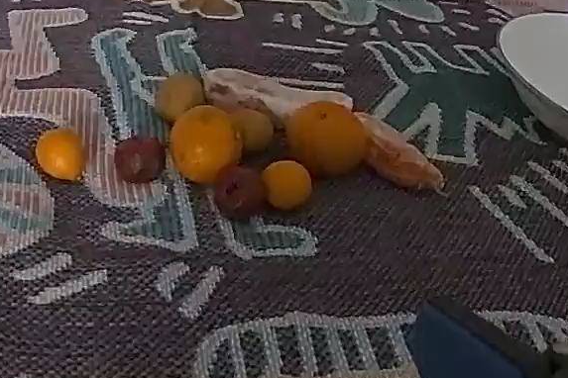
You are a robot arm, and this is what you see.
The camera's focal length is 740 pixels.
(1) If I drew a straight line from the small dark red fruit @ (137, 160) to the small orange @ (203, 142), how long would it be (cm)?
Solution: 3.5 centimeters
(2) Before I do anything, I need to know how wide the small orange @ (203, 142) is. (in cm)
Solution: 3.3 centimeters
(3) Can you tell how far the small orange @ (203, 142) is from the camera (cm)?
Solution: 35.6 centimeters
